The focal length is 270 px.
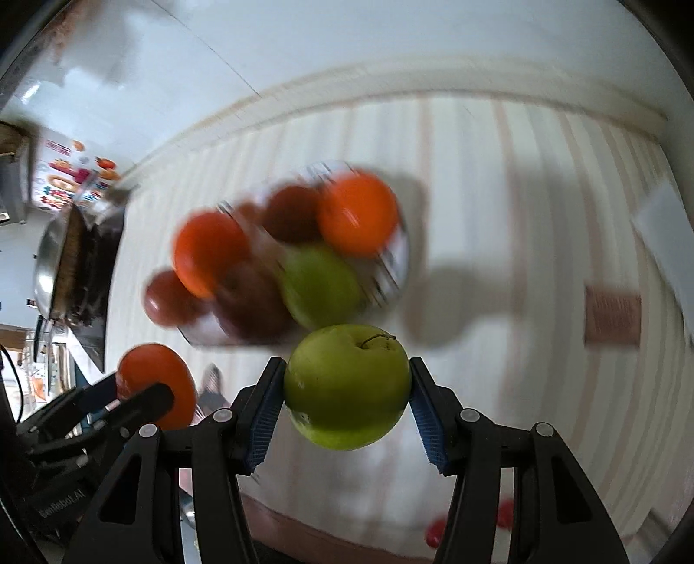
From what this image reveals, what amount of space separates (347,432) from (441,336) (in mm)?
125

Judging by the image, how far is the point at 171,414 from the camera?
0.385 ft

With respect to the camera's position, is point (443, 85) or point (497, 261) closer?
point (497, 261)

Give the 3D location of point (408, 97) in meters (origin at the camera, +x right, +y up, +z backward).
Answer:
(0.070, 0.221, -0.235)

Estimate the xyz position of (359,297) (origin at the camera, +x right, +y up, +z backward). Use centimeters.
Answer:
(1.0, -0.2, -18.6)

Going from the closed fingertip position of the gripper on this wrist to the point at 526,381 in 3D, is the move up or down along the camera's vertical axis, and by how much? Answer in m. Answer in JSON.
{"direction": "down", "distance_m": 0.030}

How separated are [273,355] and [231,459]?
0.617ft

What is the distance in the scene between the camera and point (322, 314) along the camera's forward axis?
0.584ft

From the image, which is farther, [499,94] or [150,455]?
[499,94]

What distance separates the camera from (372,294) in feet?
0.64

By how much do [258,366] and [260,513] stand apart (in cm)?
18.6

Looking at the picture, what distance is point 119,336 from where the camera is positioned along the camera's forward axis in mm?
393

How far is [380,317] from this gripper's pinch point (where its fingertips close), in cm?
9.0

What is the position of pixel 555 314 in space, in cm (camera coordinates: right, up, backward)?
(16.3, -1.6, -16.1)

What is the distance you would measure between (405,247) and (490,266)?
2.82 inches

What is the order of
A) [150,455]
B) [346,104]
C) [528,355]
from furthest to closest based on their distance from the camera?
[346,104], [528,355], [150,455]

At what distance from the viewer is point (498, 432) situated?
64mm

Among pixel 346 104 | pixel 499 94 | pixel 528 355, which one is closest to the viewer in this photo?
pixel 528 355

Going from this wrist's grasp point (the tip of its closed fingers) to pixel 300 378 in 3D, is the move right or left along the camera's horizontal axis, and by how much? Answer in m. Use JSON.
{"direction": "left", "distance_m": 0.019}

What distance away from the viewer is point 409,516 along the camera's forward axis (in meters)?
0.17

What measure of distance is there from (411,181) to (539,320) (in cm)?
16.1

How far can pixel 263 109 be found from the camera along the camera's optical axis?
28.3 cm

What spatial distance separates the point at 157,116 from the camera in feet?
0.90

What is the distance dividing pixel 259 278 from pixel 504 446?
18.2cm

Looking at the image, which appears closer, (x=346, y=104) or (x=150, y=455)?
(x=150, y=455)

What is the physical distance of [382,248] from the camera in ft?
0.62

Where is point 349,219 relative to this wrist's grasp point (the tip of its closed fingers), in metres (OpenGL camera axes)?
(0.001, 0.086, -0.042)
